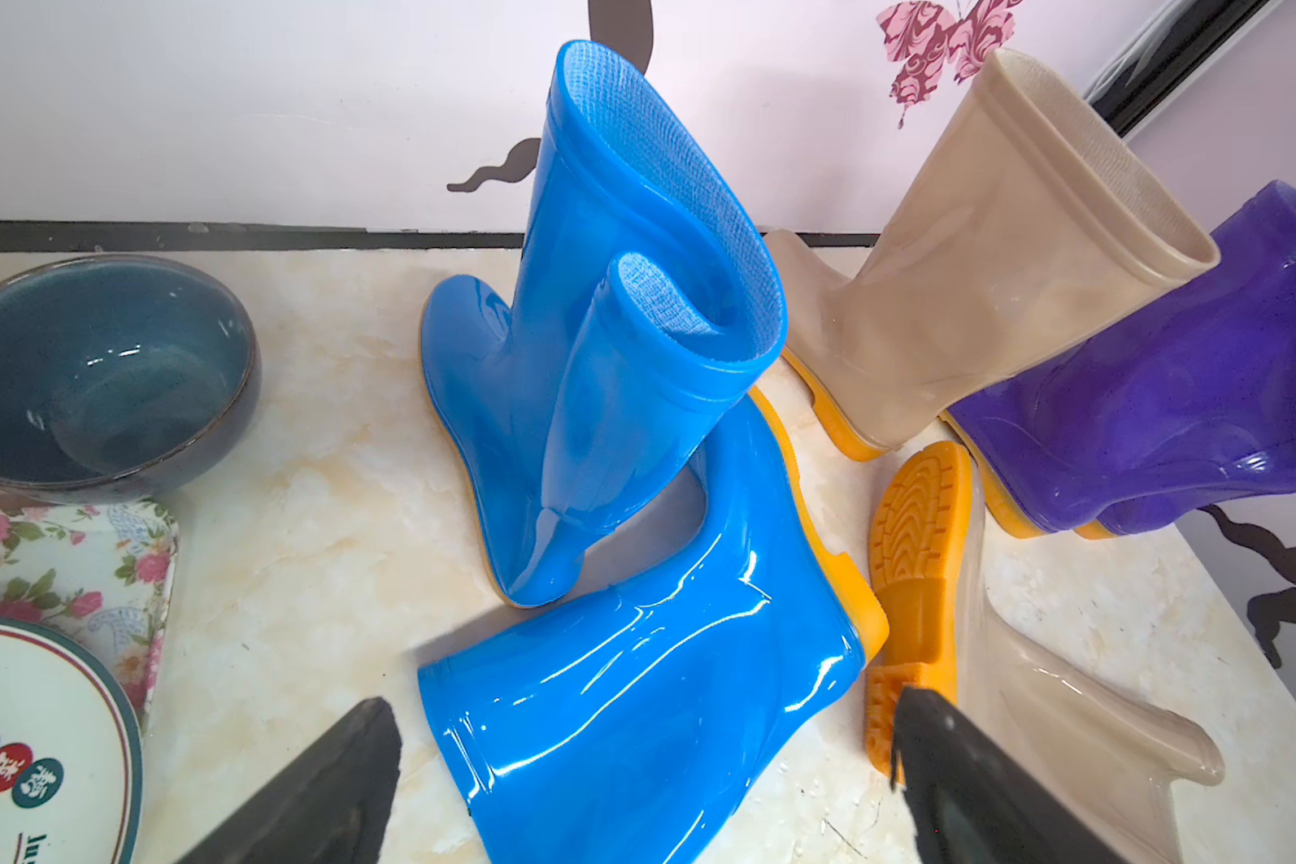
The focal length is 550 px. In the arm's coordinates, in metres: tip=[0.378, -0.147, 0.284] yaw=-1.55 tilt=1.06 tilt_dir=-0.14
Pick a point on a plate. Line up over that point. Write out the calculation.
Plate: pixel (2, 843)
Spot straight below the gripper: (515, 776)
Offset right in the picture ≈ -0.219 m
Offset up in the picture ≈ -0.024 m
Picture right, in the arm's axes = (cos(yaw), sin(yaw)) = (cos(-1.55), sin(-1.55)) = (0.021, -1.000)
Picture up, in the arm's axes = (-sin(yaw), cos(yaw)) = (1.000, 0.021)
Move = offset right * picture right + offset up * picture up = -0.219 * (0.021, -1.000) + (-0.024) * (1.000, 0.021) = (-0.029, 0.218) m
New position = tip + move = (0.378, -0.147) + (-0.029, 0.218) = (0.349, 0.071) m
Distance to move = sqrt((-0.029)^2 + 0.218^2) = 0.220 m
Lined up before moving (within 0.02 m)? 0.220 >= 0.02, so no
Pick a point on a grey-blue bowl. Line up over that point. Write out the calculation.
Grey-blue bowl: pixel (84, 389)
Spot straight below the gripper: (515, 776)
Offset right in the picture ≈ -0.274 m
Offset up in the picture ≈ 0.180 m
Picture right, in the arm's axes = (cos(yaw), sin(yaw)) = (cos(-1.55), sin(-1.55)) = (0.021, -1.000)
Picture up, in the arm's axes = (-sin(yaw), cos(yaw)) = (1.000, 0.021)
Move = offset right * picture right + offset up * picture up = -0.274 * (0.021, -1.000) + 0.180 * (1.000, 0.021) = (0.174, 0.278) m
New position = tip + move = (0.378, -0.147) + (0.174, 0.278) = (0.552, 0.131) m
Distance to move = sqrt(0.174^2 + 0.278^2) = 0.328 m
Lined up before moving (within 0.02 m)? 0.328 >= 0.02, so no
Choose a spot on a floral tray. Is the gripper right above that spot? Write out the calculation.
Floral tray: pixel (73, 569)
Spot straight below the gripper: (515, 776)
Offset right in the picture ≈ -0.246 m
Offset up in the picture ≈ 0.088 m
Picture right, in the arm's axes = (cos(yaw), sin(yaw)) = (cos(-1.55), sin(-1.55)) = (0.021, -1.000)
Picture up, in the arm's axes = (-sin(yaw), cos(yaw)) = (1.000, 0.021)
Move = offset right * picture right + offset up * picture up = -0.246 * (0.021, -1.000) + 0.088 * (1.000, 0.021) = (0.083, 0.248) m
New position = tip + move = (0.378, -0.147) + (0.083, 0.248) = (0.461, 0.101) m
Distance to move = sqrt(0.083^2 + 0.248^2) = 0.262 m
Lined up (within 0.02 m)? 0.262 >= 0.02, so no
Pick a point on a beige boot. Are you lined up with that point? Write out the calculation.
Beige boot: pixel (1037, 233)
Spot straight below the gripper: (515, 776)
Offset right in the picture ≈ 0.246 m
Offset up in the picture ≈ 0.244 m
Picture right, in the arm's axes = (cos(yaw), sin(yaw)) = (cos(-1.55), sin(-1.55)) = (0.021, -1.000)
Picture up, in the arm's axes = (-sin(yaw), cos(yaw)) = (1.000, 0.021)
Move = offset right * picture right + offset up * picture up = 0.246 * (0.021, -1.000) + 0.244 * (1.000, 0.021) = (0.249, -0.241) m
New position = tip + move = (0.378, -0.147) + (0.249, -0.241) = (0.627, -0.388) m
Distance to move = sqrt(0.249^2 + (-0.241)^2) = 0.347 m
Lined up (within 0.02 m)? 0.347 >= 0.02, so no
